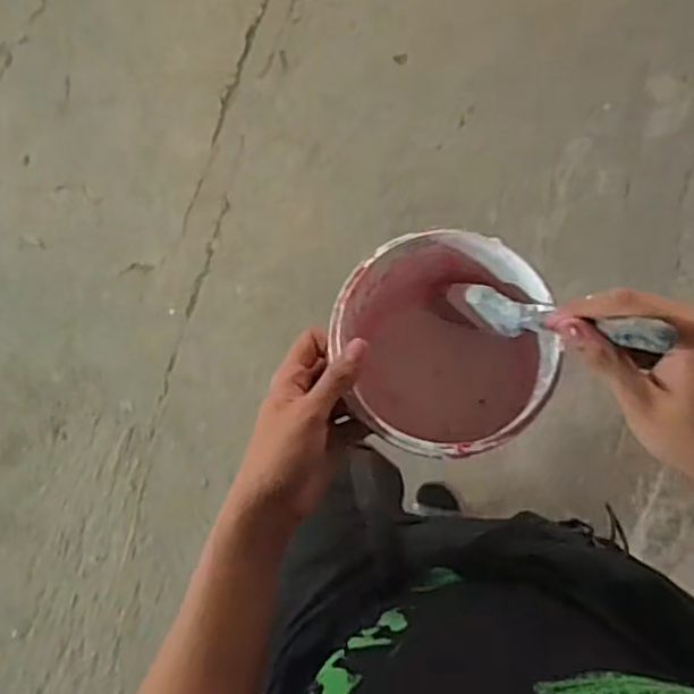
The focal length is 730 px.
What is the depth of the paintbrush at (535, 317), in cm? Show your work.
Opposite edges: (449, 302), (674, 346)
Real size across the line of sight ≈ 16.0 cm
Apparent size = √((674 − 449)² + (346 − 302)²) = 229 px
Distance from the camera = focal length × real size ÷ apparent size = 730 × 16.0 ÷ 229 = 51.0 cm
